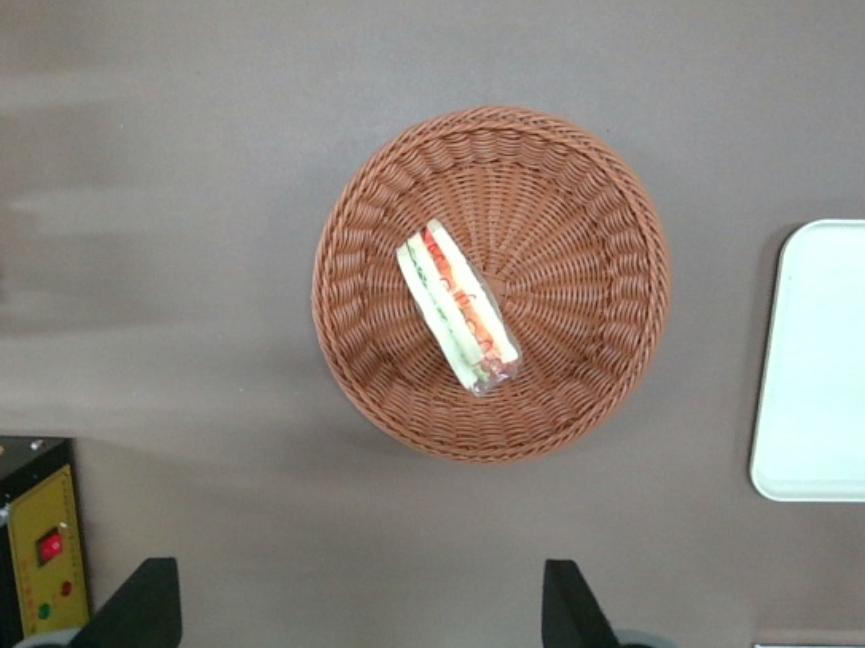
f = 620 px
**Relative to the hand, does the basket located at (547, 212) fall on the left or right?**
Right

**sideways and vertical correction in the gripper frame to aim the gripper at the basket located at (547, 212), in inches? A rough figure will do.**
5in to the right / 5in up

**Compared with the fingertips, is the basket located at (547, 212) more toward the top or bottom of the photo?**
Top

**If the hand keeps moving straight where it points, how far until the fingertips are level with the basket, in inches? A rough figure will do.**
Roughly 16in

